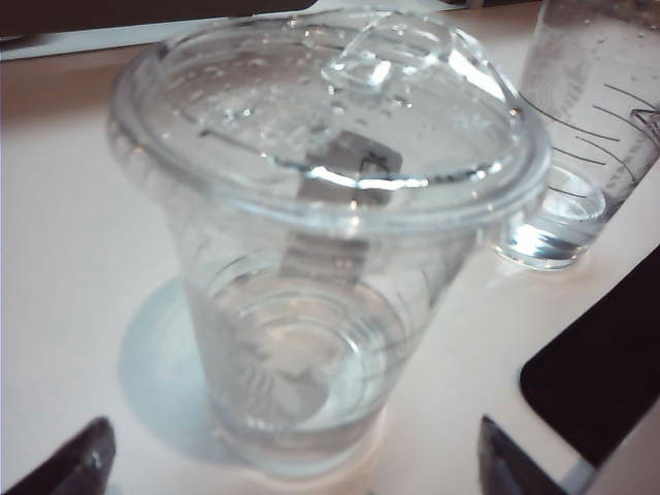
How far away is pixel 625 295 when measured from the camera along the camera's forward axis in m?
0.253

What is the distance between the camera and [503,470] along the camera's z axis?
3.35 inches

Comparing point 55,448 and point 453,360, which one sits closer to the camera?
point 55,448

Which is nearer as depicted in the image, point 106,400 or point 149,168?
point 106,400

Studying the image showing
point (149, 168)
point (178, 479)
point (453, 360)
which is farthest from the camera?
point (149, 168)

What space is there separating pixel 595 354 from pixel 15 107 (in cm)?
38.5

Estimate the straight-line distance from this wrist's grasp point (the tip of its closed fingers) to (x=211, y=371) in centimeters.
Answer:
10.1

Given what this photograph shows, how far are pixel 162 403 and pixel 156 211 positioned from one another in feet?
0.394

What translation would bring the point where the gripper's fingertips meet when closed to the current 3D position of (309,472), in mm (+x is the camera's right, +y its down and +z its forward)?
(-1, 41, 71)

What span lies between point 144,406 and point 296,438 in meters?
0.058

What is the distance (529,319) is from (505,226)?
5.4 centimetres

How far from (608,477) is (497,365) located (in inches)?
2.65

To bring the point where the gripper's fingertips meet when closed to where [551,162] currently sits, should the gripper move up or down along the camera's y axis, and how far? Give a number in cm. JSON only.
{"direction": "up", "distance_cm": 8.1}

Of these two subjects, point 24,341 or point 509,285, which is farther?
point 509,285

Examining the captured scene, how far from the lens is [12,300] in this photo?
0.663 feet

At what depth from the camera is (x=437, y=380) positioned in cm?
20.3

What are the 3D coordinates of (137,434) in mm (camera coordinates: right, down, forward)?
(-71, 66, 167)

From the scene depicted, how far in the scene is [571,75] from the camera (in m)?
0.207

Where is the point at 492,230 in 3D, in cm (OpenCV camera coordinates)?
(8.8, -1.0, 26.9)

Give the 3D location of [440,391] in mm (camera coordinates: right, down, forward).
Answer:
(43, 61, 199)

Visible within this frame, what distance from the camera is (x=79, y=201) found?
0.257 meters

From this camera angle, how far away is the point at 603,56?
0.194m

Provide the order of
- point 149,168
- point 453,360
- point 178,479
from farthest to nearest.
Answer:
point 149,168
point 453,360
point 178,479

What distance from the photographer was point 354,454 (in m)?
0.173

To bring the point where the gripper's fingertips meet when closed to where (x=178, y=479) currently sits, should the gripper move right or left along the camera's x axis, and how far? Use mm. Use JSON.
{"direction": "left", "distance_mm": 44}

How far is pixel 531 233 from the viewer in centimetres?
26.1

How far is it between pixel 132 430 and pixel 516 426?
0.148m
